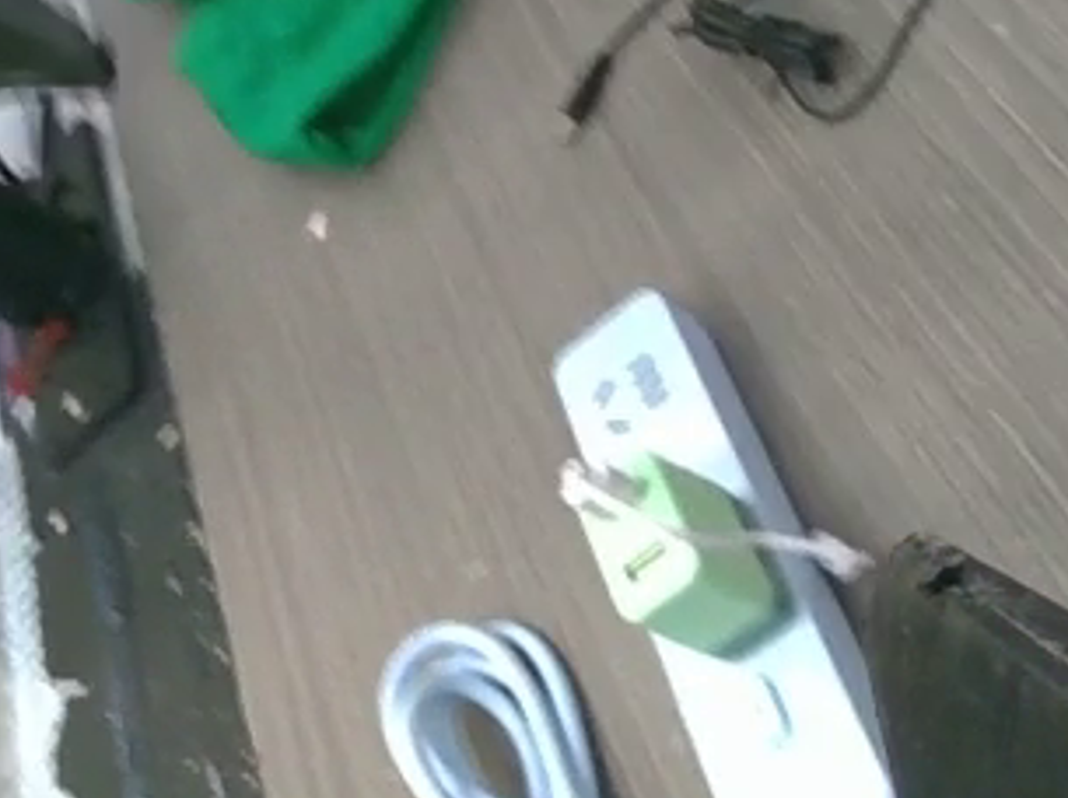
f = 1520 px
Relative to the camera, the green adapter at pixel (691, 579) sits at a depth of 352 millimeters.
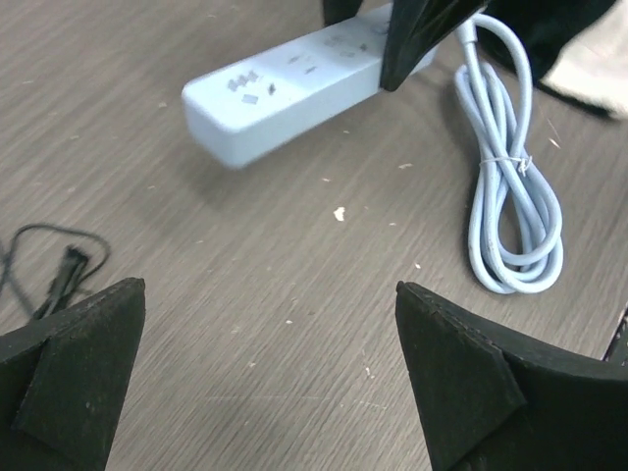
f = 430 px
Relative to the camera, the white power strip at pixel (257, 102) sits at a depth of 202 millimeters.
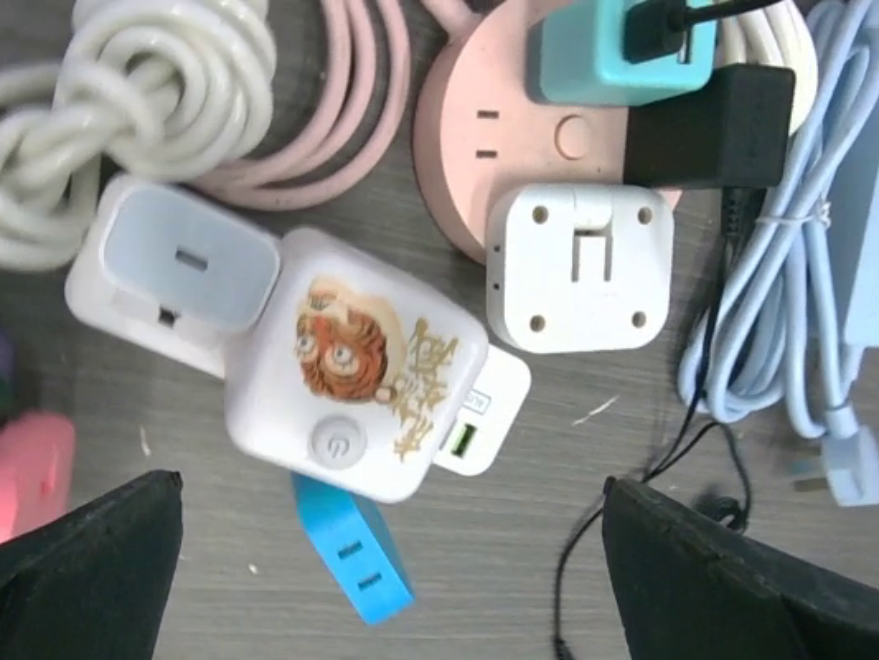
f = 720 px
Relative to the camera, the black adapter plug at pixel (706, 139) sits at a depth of 217 millimeters.
